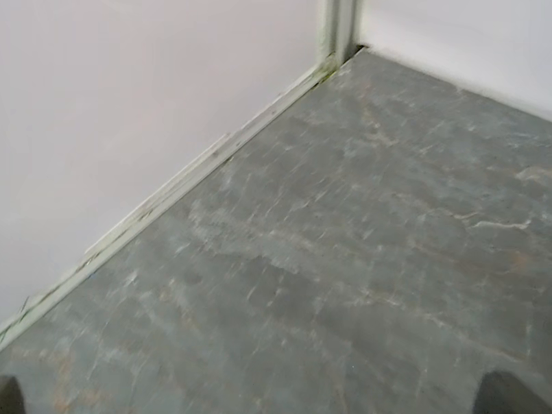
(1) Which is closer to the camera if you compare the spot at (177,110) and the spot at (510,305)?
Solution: The spot at (510,305).
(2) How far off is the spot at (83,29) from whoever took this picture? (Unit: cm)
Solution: 29.2 centimeters.
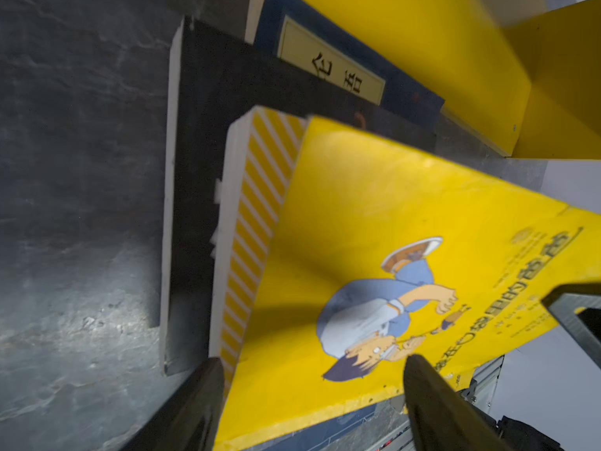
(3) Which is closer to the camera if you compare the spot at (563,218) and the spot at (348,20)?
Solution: The spot at (563,218).
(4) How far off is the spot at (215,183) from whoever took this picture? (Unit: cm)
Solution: 11.5 centimeters.
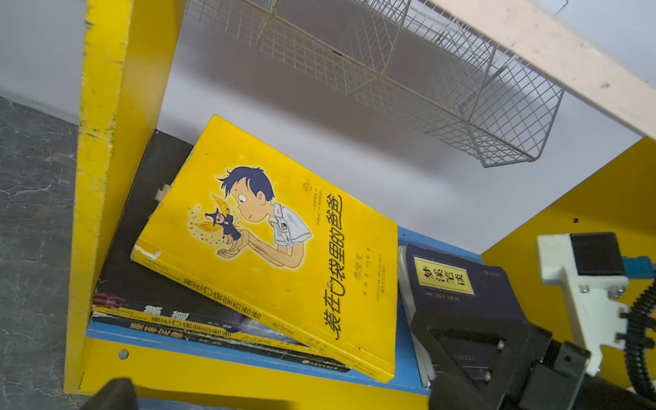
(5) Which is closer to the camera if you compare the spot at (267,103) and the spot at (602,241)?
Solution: The spot at (602,241).
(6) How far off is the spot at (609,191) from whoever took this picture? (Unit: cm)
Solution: 45.9 centimeters.
